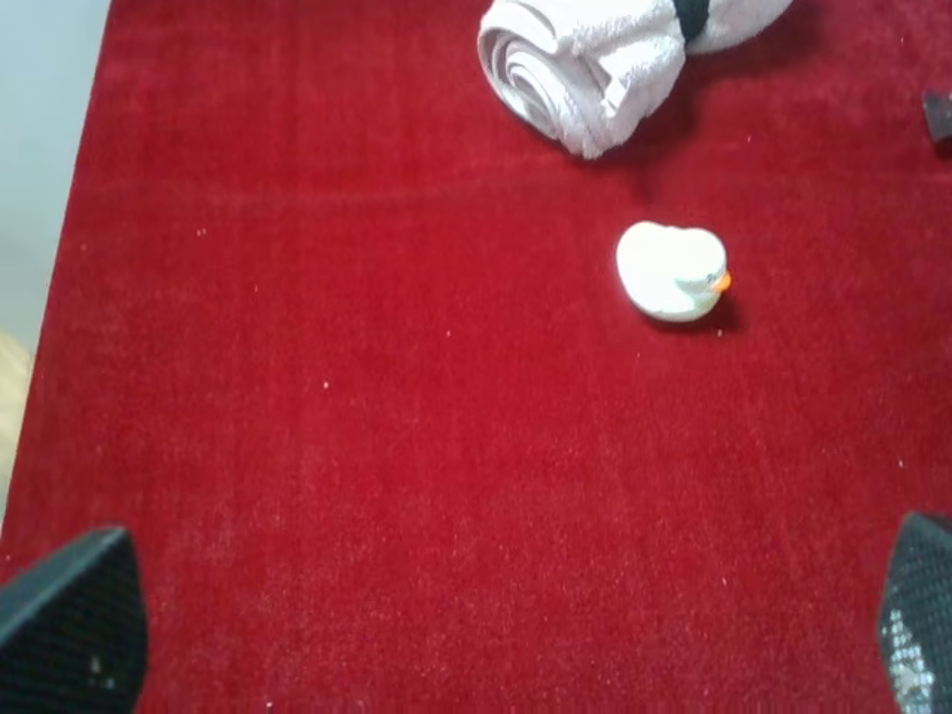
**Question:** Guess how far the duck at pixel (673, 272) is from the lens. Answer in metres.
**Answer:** approximately 0.40 metres

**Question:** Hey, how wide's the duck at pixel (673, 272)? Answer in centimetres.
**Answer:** approximately 5 centimetres

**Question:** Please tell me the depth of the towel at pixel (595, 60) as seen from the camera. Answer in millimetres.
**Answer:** approximately 414 millimetres

